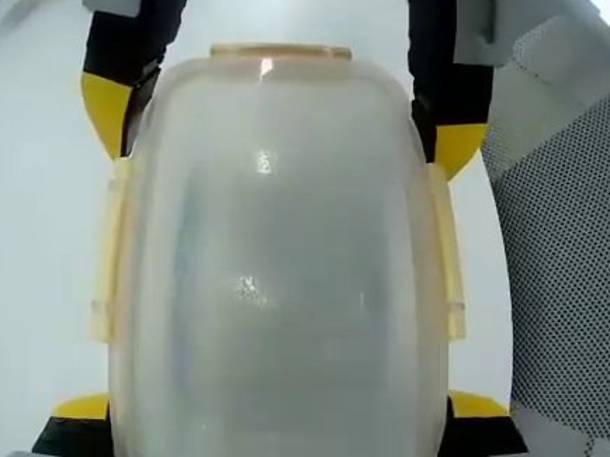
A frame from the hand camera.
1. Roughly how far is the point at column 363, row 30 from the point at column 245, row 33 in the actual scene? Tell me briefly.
Just about 11.2 cm.
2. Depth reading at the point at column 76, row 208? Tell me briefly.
Depth: 15.8 cm.
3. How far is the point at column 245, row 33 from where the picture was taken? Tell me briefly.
It's about 22.4 cm away.
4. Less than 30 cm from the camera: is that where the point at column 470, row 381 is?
Yes.
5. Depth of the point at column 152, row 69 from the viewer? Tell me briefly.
Maybe 8.4 cm.
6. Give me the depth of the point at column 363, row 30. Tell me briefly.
24.3 cm or so.
